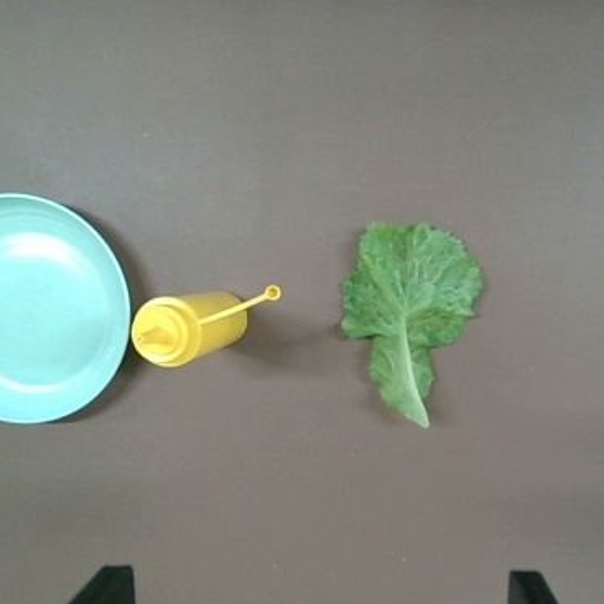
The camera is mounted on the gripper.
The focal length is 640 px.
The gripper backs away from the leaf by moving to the left.
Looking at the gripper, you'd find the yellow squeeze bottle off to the left in this shot.
